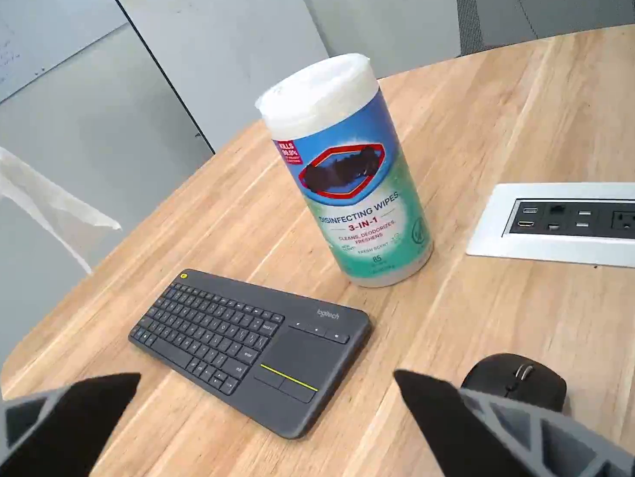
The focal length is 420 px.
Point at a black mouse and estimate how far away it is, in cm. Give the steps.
Pixel: (506, 374)
Edges: (473, 366), (566, 390)
Span in the image = √((566 − 473)² + (390 − 366)²) = 96 px
Real span ≈ 6.3 cm
Distance = focal length × real span / span in the image = 420 × 6.3 / 96 = 27.6 cm
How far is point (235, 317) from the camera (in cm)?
49.4
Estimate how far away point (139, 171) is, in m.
2.26
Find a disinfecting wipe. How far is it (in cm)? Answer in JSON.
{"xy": [326, 116], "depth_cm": 33.3}
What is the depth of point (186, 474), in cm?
38.0
